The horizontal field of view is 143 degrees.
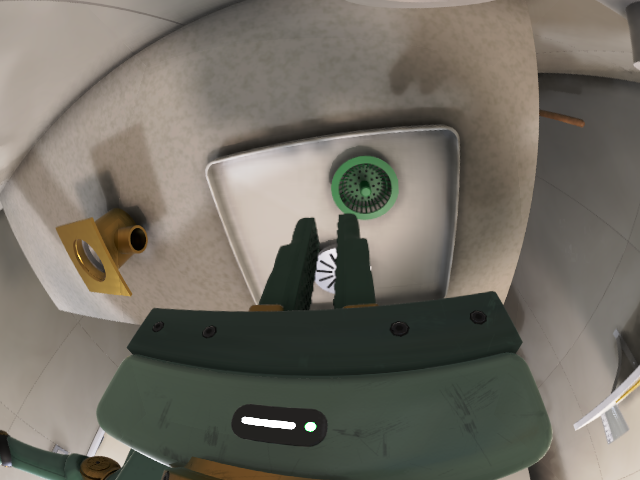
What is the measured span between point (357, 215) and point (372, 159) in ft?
0.166

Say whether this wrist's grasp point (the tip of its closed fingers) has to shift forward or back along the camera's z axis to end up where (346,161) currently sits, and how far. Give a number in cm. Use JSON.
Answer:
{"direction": "forward", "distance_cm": 4.4}

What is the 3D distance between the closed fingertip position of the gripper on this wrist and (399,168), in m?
0.100

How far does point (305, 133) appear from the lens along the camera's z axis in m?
0.203

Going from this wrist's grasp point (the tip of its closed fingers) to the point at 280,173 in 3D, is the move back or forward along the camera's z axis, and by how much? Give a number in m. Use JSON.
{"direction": "forward", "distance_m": 0.067}

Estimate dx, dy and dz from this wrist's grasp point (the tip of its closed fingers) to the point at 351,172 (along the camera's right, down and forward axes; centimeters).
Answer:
(2.1, -5.2, 6.0)

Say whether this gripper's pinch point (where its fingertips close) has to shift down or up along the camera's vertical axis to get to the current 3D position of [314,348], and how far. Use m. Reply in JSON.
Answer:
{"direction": "down", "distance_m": 0.031}

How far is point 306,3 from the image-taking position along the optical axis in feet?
0.470

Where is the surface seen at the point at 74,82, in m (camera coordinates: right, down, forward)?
(-0.255, -0.164, 0.142)

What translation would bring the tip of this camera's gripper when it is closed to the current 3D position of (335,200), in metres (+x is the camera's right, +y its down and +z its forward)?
(0.008, -0.027, 0.062)

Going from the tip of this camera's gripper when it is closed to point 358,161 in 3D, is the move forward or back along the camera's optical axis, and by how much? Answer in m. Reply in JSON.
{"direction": "forward", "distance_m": 0.042}

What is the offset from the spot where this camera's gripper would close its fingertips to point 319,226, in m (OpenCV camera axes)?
(-0.006, -0.007, 0.091)

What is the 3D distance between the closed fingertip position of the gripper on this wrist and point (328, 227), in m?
0.091

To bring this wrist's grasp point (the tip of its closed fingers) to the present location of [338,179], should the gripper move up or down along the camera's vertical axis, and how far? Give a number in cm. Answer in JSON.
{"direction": "up", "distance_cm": 4.3}

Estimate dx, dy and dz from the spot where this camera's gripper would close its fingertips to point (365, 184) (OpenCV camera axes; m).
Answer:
(0.032, -0.039, 0.051)

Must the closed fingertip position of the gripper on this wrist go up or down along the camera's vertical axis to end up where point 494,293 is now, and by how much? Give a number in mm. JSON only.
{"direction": "down", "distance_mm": 20}

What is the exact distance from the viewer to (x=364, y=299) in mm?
84

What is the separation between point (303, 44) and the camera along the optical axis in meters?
0.163

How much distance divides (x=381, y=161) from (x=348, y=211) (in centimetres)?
5.1

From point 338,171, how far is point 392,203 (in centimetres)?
5.3
